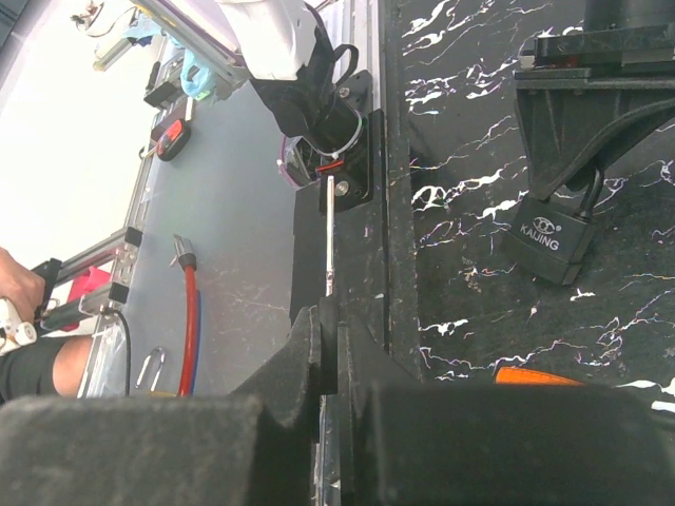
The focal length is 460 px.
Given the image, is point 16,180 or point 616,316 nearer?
point 616,316

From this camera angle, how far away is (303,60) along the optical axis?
1.376 ft

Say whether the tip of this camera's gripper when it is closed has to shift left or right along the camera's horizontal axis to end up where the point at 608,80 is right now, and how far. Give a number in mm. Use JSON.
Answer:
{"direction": "right", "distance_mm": 138}

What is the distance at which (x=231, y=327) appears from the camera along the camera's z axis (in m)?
0.555

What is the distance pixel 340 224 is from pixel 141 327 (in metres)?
0.377

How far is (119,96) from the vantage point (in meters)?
1.266

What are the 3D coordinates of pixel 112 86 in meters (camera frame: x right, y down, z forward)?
(-0.673, -0.496, 1.364)

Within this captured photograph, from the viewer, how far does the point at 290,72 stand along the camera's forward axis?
41.9 centimetres

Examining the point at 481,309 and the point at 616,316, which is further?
the point at 481,309

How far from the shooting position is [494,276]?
1.216ft

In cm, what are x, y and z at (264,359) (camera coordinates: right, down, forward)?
(-8.0, 11.7, 49.8)

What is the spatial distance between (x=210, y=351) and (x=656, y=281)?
0.463 metres

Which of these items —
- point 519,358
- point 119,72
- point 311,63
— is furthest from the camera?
point 119,72

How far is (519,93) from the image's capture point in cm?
27.6

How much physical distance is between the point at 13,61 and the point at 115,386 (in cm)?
215.2

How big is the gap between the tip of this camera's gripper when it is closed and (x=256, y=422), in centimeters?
11.0

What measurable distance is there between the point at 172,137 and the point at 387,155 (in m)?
0.511

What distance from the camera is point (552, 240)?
317mm

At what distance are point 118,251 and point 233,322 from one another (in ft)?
1.277

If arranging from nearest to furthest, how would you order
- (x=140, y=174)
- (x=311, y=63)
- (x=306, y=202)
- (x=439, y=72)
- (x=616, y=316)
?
(x=616, y=316) → (x=311, y=63) → (x=439, y=72) → (x=306, y=202) → (x=140, y=174)

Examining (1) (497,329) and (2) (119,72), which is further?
(2) (119,72)

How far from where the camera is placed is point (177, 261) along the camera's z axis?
2.300 ft

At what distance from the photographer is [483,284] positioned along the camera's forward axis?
0.373 metres

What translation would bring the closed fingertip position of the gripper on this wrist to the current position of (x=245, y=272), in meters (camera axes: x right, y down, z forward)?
(-0.116, 0.004, 0.433)

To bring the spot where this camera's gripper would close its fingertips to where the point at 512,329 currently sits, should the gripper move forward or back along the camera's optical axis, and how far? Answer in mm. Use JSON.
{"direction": "forward", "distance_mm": 195}

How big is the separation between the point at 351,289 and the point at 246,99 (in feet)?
1.502

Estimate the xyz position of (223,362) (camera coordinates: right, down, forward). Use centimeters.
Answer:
(-13.6, 12.9, 54.1)
